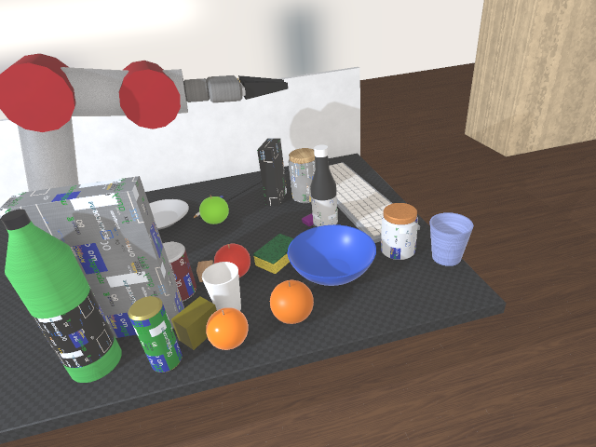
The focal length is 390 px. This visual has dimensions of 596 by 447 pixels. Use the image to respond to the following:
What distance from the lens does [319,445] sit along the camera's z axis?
4.200ft

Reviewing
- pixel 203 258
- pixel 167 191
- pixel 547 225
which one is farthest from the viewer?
pixel 547 225

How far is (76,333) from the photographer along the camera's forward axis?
616mm

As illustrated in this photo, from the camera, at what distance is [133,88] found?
0.71 m

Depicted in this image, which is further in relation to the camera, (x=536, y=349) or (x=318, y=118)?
(x=536, y=349)

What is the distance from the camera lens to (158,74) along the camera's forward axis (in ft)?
2.33

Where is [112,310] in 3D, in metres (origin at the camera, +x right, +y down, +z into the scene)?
(-0.338, 0.158, 0.712)

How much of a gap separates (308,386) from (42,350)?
38.15 inches

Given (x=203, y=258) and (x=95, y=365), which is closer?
(x=95, y=365)

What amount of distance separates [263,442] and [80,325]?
3.025 ft

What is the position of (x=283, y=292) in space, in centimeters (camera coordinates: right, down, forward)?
(-2.6, 12.5, 70.6)

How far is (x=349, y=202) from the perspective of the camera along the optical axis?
3.515 feet

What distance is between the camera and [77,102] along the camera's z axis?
67.7cm

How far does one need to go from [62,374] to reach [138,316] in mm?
225

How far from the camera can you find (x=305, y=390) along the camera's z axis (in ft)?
4.76

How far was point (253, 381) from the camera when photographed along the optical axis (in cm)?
150.6

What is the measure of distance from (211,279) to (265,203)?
0.40 metres
